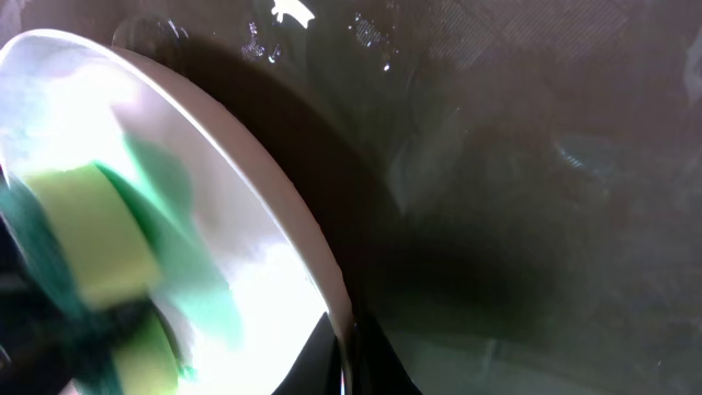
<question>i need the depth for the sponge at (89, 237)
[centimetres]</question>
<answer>12.6 centimetres</answer>
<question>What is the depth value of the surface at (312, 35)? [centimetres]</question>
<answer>8.2 centimetres</answer>
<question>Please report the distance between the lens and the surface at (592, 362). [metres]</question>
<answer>0.075 metres</answer>
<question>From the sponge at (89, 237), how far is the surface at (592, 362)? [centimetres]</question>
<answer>15.4 centimetres</answer>
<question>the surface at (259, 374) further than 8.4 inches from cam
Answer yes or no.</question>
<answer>no</answer>
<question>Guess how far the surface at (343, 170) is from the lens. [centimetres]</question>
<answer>9.1 centimetres</answer>
